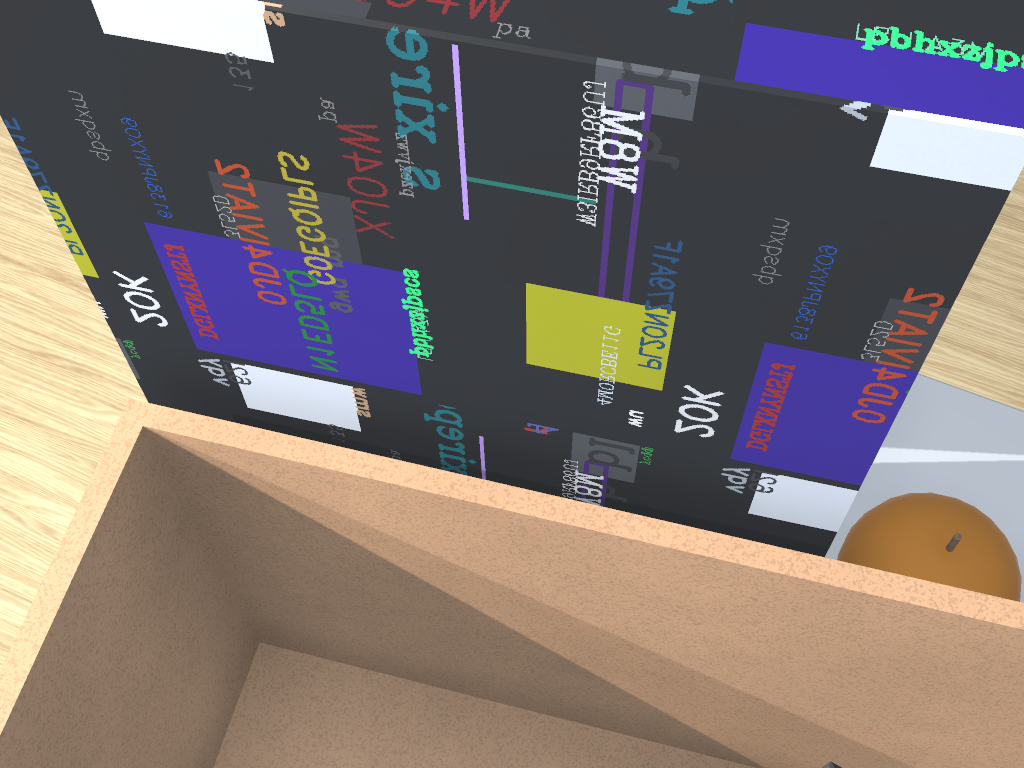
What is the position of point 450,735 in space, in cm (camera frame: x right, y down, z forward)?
(-2.2, 12.5, 45.6)

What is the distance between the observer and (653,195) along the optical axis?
23.1cm

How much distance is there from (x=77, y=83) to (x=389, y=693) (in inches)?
11.03

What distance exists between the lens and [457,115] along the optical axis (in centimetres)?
22.6

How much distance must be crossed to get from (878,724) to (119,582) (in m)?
0.222

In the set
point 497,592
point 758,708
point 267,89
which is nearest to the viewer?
point 267,89

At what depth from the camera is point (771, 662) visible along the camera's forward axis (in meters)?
0.359

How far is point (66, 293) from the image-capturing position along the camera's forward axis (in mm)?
1533

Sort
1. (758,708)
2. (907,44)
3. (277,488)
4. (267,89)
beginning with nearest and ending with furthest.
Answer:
(907,44)
(267,89)
(277,488)
(758,708)

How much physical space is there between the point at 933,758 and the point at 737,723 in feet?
0.198

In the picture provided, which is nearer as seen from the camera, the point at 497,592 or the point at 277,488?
the point at 277,488

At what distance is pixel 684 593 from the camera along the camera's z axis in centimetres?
33.3

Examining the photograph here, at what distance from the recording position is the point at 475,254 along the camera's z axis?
0.854 feet

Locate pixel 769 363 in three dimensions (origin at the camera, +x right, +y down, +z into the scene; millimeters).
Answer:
(54, -4, 268)

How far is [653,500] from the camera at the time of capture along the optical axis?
33.6 centimetres

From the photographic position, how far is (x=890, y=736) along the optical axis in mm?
386

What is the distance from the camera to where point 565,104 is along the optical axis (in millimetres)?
217

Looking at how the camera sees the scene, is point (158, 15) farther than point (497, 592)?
No

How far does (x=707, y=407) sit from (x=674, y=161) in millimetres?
82

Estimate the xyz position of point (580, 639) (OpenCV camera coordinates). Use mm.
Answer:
(21, 77, 383)

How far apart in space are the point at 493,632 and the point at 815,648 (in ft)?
0.339

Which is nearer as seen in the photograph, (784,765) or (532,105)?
(532,105)

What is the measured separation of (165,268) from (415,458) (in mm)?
90
